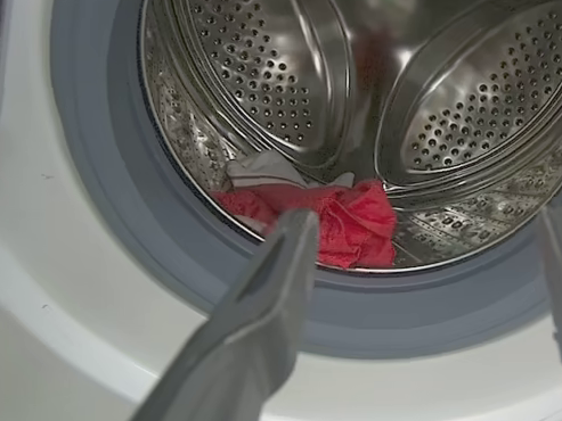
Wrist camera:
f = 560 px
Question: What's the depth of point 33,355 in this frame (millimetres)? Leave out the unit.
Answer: 422

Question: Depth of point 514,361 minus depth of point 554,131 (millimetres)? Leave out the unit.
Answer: -270

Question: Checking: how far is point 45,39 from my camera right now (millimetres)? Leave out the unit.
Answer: 324

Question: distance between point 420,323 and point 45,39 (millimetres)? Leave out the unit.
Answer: 275

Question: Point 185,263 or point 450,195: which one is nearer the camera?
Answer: point 185,263

